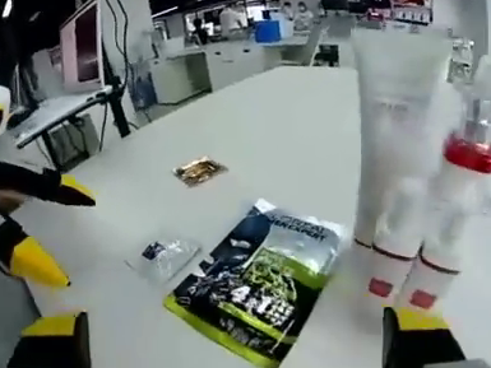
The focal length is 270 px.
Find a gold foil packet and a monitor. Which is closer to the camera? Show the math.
Gold foil packet: pixel (200, 169), depth: about 41.5 cm
Monitor: pixel (80, 36), depth: about 54.4 cm
Depths: 41.5 < 54.4
Closer: gold foil packet
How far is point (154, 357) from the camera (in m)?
0.179
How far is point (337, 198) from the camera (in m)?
0.302
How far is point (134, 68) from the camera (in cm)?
374.1
